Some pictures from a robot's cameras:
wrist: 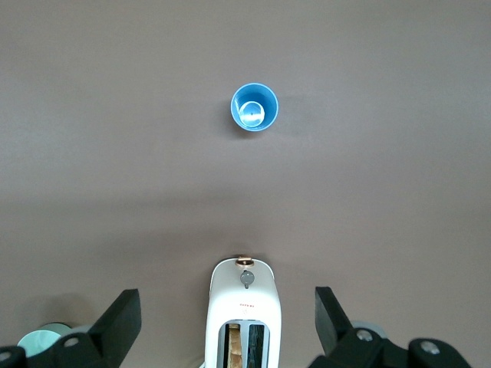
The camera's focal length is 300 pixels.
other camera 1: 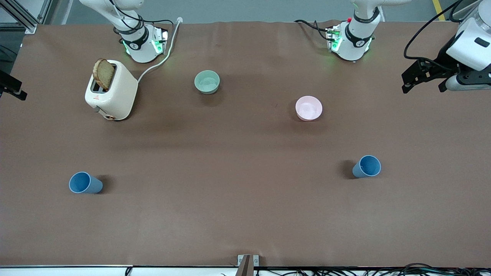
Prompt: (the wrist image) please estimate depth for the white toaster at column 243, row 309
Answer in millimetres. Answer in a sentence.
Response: The white toaster at column 243, row 309 is at a depth of 496 millimeters.

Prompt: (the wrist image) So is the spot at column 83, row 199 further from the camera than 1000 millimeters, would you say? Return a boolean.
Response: false

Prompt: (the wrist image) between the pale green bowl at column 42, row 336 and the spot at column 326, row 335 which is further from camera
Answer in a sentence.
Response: Out of the pale green bowl at column 42, row 336 and the spot at column 326, row 335, the one further from the camera is the pale green bowl at column 42, row 336.

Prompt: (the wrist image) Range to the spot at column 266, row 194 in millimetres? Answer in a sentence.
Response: The depth of the spot at column 266, row 194 is 640 millimeters.

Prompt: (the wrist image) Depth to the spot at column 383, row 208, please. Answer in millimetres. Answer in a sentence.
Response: The spot at column 383, row 208 has a depth from the camera of 649 millimeters.

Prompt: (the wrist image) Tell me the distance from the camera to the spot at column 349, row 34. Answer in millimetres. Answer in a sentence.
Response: The range from the camera to the spot at column 349, row 34 is 600 millimeters.

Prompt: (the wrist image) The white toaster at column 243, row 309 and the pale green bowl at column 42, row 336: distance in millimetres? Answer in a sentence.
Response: The distance separating the white toaster at column 243, row 309 and the pale green bowl at column 42, row 336 is roughly 437 millimeters.

